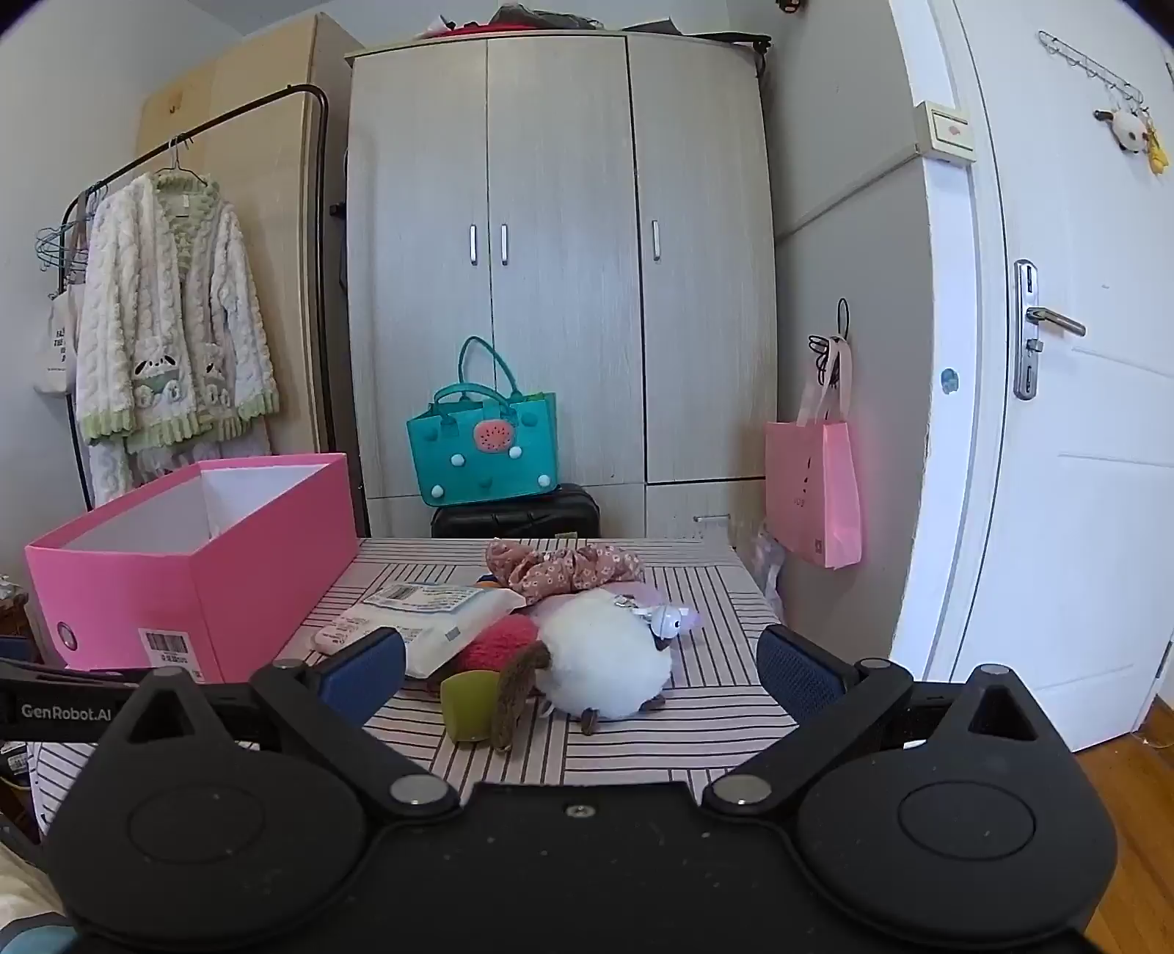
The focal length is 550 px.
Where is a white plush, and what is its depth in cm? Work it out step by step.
Location: (609, 667)
Endpoints: (550, 702), (642, 620)
Size in the image = √((642 − 550)² + (702 − 620)²) = 123 px
Real size ≈ 6.9 cm
Distance = focal length × real size / size in the image = 550 × 6.9 / 123 = 30.9 cm
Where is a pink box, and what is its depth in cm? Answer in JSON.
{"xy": [202, 571], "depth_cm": 27.6}
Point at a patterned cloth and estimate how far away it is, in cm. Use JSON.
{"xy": [719, 717], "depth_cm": 30.2}
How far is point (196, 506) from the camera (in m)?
0.52
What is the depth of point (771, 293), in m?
1.24
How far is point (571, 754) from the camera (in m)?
0.28
